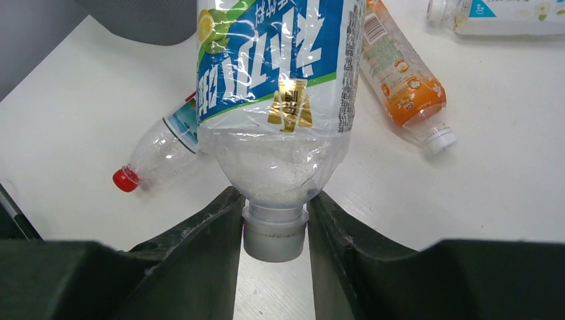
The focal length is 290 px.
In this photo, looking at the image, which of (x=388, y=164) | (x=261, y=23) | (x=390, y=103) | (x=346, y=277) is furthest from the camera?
(x=388, y=164)

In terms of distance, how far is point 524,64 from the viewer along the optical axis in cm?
36.2

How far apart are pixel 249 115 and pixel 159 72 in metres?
0.421

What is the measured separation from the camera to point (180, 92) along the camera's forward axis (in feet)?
1.446

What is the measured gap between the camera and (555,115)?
33.8 centimetres

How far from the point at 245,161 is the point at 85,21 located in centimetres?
59.6

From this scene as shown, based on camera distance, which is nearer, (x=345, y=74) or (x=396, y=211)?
(x=345, y=74)

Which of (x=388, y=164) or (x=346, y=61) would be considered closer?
(x=346, y=61)

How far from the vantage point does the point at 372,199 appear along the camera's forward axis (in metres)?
0.347

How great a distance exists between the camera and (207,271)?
0.075m

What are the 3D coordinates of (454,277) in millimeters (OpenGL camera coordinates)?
(19, -13, -31)

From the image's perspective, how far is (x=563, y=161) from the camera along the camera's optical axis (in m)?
0.323

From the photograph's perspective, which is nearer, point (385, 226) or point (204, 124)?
point (204, 124)

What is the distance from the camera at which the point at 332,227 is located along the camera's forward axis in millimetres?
92

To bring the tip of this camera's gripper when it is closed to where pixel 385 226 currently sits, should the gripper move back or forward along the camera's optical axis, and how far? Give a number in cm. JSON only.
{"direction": "forward", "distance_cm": 18.7}

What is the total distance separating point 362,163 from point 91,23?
1.758 ft

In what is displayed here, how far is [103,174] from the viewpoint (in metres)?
0.423

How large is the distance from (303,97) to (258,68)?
18 mm

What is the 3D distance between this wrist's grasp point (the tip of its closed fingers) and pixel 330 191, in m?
0.220

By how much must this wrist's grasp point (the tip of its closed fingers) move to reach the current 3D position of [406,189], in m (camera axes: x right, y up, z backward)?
(0.153, -0.019, -0.194)

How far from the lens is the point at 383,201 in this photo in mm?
344

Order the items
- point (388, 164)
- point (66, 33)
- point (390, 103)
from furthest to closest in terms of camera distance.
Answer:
point (66, 33) → point (388, 164) → point (390, 103)

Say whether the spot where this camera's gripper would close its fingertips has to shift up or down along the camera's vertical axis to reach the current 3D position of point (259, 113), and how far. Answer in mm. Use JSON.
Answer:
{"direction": "up", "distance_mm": 34}

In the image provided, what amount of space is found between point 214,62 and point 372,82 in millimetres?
297

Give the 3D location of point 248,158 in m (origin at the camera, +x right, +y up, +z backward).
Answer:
(-0.012, 0.000, -0.106)

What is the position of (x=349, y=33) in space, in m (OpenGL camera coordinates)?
(0.023, 0.042, -0.097)

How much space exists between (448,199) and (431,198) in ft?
0.062
